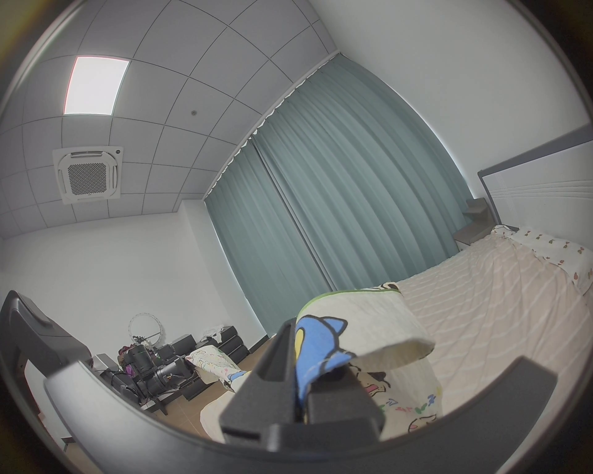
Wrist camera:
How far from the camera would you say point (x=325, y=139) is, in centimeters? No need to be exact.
That's 157 centimeters.

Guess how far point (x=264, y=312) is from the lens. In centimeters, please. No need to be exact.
I'd estimate 246 centimeters.

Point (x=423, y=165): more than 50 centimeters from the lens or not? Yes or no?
Yes.

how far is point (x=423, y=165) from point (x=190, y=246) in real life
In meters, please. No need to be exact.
Just about 3.48 meters.

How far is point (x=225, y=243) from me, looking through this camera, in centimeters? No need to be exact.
Roughly 271 centimeters.

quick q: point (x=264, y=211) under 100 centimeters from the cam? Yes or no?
No.

